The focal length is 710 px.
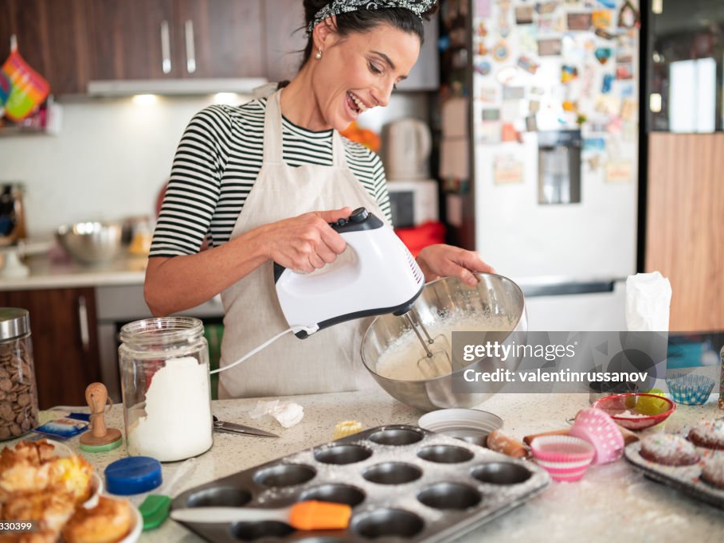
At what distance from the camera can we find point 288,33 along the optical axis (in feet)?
9.22

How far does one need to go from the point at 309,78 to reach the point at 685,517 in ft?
3.46

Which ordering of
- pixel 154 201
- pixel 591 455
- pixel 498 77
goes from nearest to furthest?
pixel 591 455 → pixel 498 77 → pixel 154 201

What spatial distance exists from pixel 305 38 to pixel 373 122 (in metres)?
1.67

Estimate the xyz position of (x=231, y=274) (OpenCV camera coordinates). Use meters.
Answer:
(-0.23, 0.00, 1.24)

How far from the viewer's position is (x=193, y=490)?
84cm

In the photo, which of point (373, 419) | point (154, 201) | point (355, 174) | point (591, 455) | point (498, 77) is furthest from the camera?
point (154, 201)

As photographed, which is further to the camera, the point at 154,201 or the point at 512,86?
the point at 154,201

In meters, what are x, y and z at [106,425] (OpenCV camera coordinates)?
(-0.42, 0.25, 1.16)

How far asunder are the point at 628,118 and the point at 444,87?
74 cm

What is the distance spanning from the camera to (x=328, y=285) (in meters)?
1.13

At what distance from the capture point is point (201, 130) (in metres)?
1.35

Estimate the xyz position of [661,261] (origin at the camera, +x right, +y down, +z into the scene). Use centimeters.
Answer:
(119, -4, 280)

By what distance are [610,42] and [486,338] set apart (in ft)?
6.26

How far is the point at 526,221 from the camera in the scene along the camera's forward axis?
2.71 m

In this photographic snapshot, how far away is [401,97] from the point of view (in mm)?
3195

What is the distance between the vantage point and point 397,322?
4.30ft

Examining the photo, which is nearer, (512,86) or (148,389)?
(148,389)

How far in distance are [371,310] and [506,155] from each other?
5.65ft

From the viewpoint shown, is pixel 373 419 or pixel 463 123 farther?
pixel 463 123

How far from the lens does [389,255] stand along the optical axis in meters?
1.06

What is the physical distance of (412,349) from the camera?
4.23 ft

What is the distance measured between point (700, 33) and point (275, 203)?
2080 millimetres
